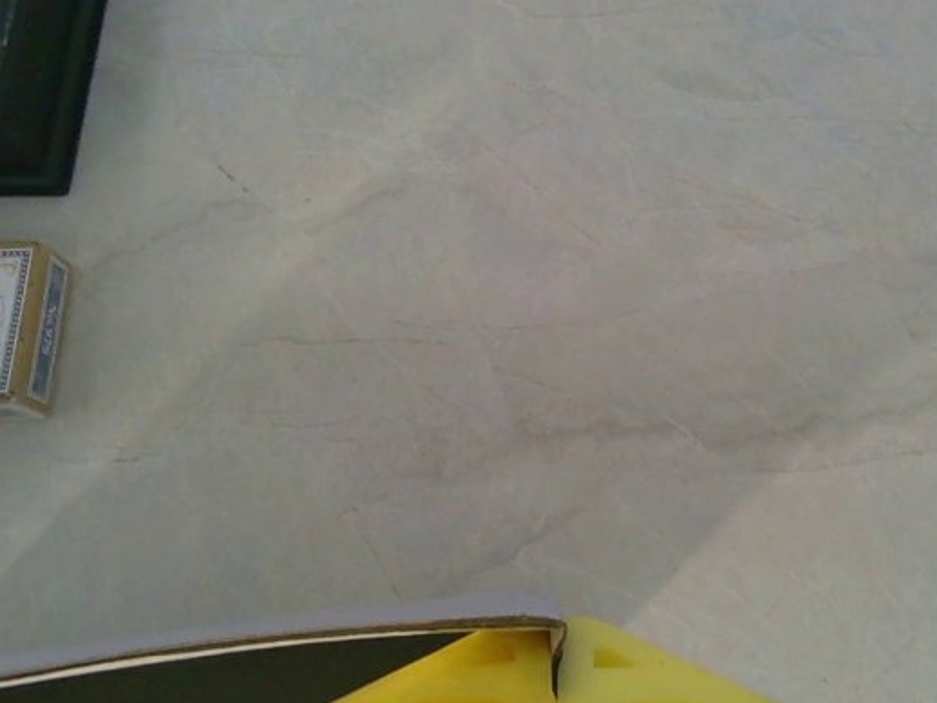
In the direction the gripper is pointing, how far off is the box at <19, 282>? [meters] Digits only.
0.16
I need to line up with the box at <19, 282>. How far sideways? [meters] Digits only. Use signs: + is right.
-0.18
